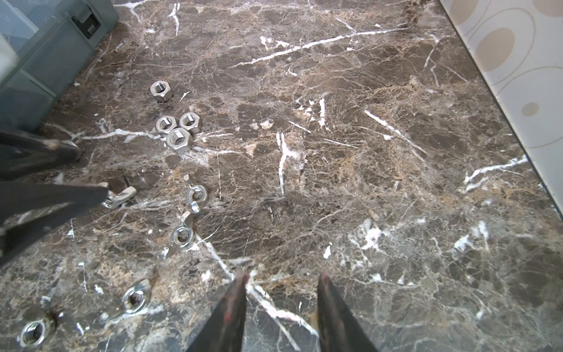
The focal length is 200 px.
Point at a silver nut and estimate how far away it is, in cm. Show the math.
Pixel: (161, 89)
Edges: (155, 82), (167, 100)
Size in pixels = √((167 − 155)² + (100 − 82)²) = 22 px
Physical size ≈ 2.7 cm
Depth = focal length × physical size / size in pixels = 200 × 2.7 / 22 = 24.5 cm
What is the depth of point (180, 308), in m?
0.169
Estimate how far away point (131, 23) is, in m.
0.289
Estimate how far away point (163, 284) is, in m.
0.174
